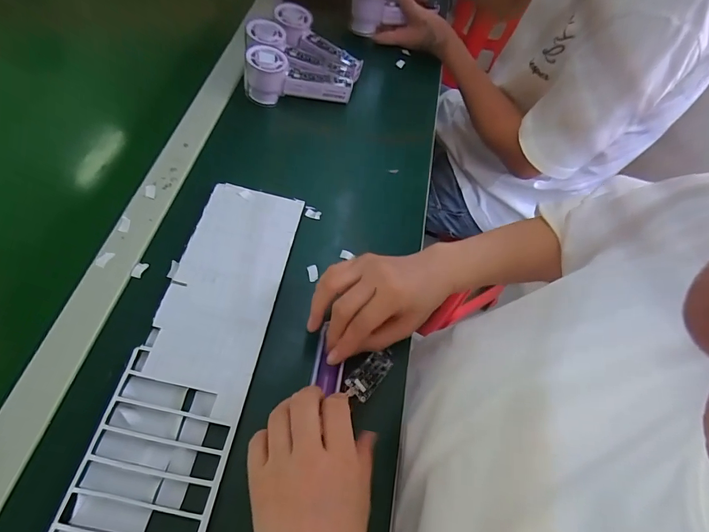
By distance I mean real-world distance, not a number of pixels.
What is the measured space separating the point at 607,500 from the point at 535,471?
40 millimetres

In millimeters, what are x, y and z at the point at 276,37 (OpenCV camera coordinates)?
(-112, -327, 571)

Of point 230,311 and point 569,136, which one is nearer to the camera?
point 230,311

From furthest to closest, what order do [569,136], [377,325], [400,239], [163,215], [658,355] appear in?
[400,239], [569,136], [163,215], [377,325], [658,355]

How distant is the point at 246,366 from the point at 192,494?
108 mm

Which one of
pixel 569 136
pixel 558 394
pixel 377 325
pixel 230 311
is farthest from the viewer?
pixel 569 136

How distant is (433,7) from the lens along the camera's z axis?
2.235 feet

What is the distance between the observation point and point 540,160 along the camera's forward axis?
58.8cm

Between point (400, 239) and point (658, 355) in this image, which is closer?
point (658, 355)

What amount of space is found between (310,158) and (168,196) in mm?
245

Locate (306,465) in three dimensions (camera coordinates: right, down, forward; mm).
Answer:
(-32, 134, 268)

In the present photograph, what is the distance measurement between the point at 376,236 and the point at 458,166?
21.9cm

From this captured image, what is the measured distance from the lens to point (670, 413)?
0.594 ft

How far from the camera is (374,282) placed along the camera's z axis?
35.8cm

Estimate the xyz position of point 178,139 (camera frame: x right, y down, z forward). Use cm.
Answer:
(-23.1, -16.7, 52.6)

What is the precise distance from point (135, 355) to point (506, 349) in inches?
12.66

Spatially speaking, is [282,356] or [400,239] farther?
[400,239]

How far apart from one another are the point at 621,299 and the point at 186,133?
0.521 m

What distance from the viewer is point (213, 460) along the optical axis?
334mm

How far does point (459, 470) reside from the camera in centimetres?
26.1

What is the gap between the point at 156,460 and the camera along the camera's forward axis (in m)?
0.330

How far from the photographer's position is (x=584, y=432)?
0.208 meters

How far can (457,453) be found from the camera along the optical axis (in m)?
0.269
